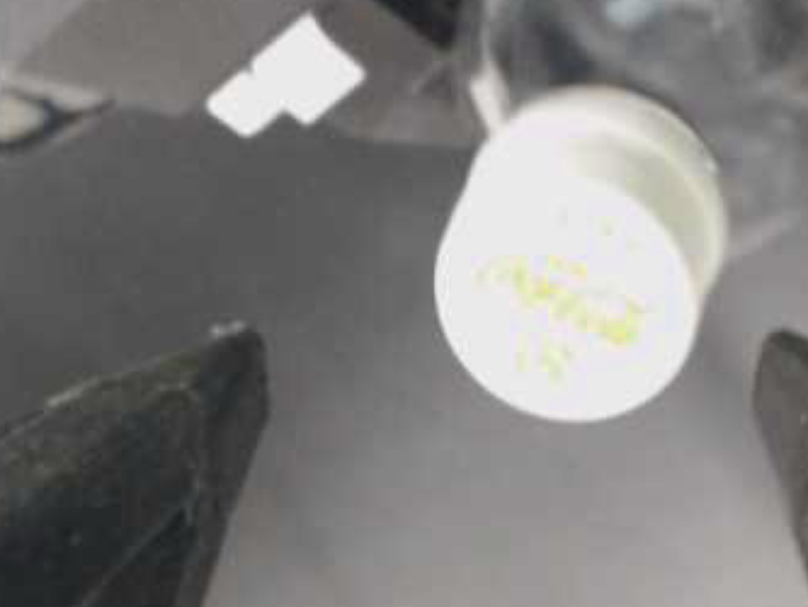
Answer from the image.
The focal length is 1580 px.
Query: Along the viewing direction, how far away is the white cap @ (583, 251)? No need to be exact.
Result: Around 18 cm.
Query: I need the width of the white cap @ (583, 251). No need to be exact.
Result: I'd estimate 3 cm.
